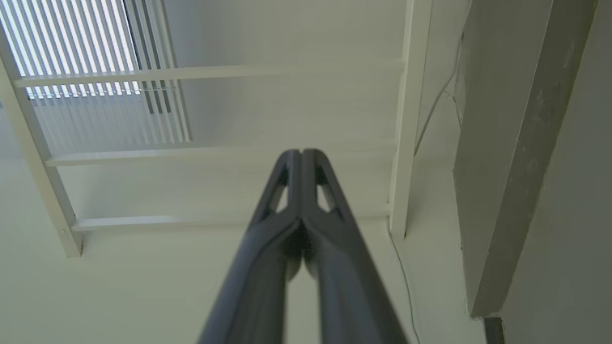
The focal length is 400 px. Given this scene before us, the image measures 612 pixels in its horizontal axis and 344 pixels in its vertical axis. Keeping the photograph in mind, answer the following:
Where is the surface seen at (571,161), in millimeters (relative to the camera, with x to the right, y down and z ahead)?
(465, -19, 706)

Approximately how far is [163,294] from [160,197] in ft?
0.79

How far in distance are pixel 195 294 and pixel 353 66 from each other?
677 mm

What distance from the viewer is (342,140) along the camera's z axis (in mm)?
1070

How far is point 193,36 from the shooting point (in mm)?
923

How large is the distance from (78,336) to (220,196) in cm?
48.5

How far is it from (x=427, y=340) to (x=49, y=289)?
95.8 centimetres

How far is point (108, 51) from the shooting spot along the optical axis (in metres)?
0.83

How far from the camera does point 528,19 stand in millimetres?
666

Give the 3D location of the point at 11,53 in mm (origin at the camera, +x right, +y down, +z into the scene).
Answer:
(-631, -253, 795)

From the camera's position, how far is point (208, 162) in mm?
1066

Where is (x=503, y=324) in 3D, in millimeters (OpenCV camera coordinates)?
(478, 364, 1009)

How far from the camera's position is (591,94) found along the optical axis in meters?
0.64

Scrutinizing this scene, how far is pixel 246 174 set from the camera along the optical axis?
1.06m

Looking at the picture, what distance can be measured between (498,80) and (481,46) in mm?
104

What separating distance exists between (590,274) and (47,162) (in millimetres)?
1124

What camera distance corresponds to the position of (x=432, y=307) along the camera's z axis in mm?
1018

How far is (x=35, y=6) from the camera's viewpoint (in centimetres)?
75.6
